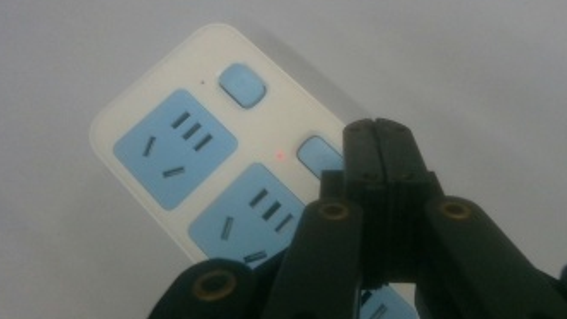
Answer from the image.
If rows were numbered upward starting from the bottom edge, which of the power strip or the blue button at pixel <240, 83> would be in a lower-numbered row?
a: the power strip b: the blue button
a
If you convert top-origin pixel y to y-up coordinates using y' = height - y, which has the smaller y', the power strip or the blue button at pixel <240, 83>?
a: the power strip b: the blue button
a
